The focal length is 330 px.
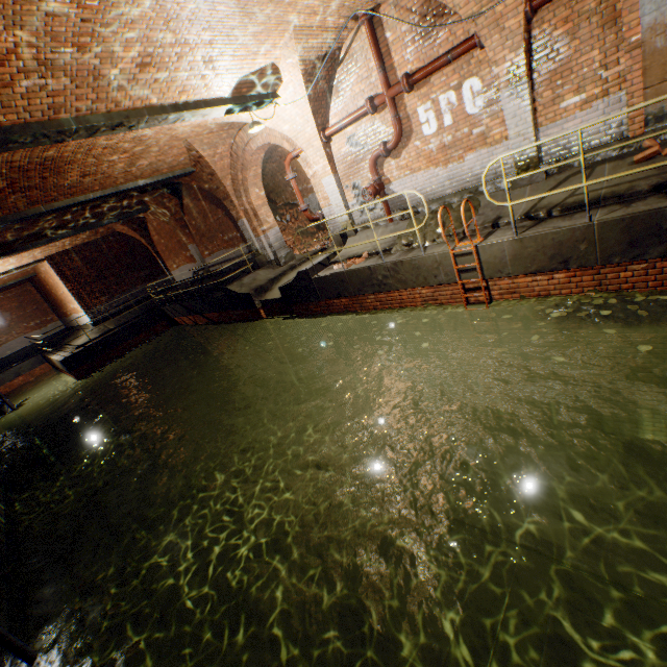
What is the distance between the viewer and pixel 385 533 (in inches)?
302

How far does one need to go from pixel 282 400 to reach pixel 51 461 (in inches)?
498

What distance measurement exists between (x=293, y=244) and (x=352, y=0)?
1022cm

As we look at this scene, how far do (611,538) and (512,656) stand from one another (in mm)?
2558

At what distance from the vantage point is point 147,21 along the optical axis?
4531mm

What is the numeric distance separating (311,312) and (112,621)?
9232 millimetres

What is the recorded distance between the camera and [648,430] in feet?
19.9

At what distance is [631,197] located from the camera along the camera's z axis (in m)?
5.14

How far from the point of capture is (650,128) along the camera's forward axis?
5570 mm

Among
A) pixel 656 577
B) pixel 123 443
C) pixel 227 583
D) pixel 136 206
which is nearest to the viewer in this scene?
pixel 656 577

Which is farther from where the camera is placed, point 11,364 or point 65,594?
point 11,364

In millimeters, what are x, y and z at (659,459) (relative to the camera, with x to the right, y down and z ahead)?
(5859, 2259, 6000)

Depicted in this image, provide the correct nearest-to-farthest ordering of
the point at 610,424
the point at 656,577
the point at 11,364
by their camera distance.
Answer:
the point at 656,577
the point at 610,424
the point at 11,364

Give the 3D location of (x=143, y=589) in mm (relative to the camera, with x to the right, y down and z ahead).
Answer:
(-5008, 6737, 8781)

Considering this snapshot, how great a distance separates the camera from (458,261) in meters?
6.48

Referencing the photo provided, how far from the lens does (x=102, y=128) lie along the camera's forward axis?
5809mm

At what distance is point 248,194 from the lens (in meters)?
12.5

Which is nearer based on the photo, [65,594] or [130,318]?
[65,594]

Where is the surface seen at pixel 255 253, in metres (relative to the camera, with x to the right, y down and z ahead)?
(-3.23, -3.32, 13.89)

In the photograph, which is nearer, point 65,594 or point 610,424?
point 610,424

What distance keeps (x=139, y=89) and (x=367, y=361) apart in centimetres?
782

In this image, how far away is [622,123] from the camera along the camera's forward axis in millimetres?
5789

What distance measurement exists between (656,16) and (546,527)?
8501mm
